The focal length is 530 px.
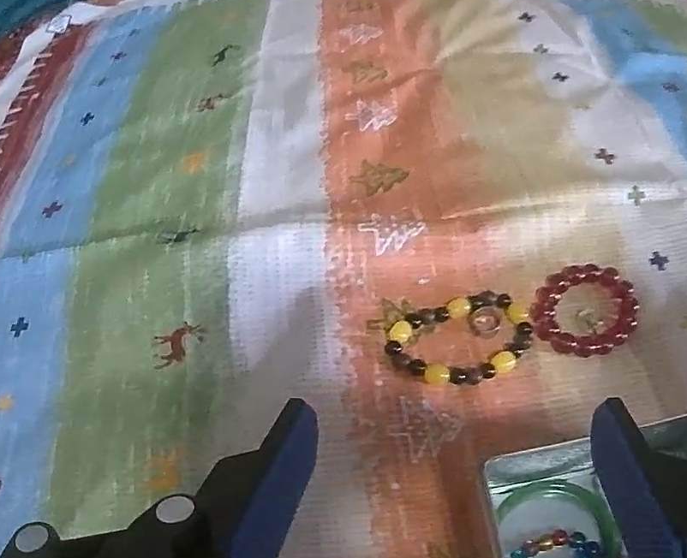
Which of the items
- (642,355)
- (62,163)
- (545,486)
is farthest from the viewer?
(62,163)

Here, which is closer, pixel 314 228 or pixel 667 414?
pixel 667 414

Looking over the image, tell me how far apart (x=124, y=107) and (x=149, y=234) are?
17.9 centimetres

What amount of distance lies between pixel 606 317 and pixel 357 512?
0.200 metres

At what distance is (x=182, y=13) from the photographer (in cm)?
55.8

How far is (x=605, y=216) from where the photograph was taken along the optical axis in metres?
0.351

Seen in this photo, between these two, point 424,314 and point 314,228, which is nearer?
point 424,314

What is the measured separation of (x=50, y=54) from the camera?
1.754 feet

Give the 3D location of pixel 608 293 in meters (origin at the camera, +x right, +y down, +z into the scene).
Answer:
(0.176, 0.010, 0.320)

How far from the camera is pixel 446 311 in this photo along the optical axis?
0.319 meters

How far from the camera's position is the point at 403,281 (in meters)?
0.331

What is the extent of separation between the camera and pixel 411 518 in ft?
0.800

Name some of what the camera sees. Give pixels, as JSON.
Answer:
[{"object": "yellow-and-brown bead bracelet", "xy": [457, 338]}, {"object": "red bead bracelet", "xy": [586, 308]}, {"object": "green bangle", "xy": [552, 499]}]

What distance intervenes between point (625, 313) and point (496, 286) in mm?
89

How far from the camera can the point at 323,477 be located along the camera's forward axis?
255 mm

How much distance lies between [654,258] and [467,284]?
0.475ft

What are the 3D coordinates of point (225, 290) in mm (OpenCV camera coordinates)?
(-74, 7, 324)

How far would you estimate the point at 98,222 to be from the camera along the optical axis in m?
0.371
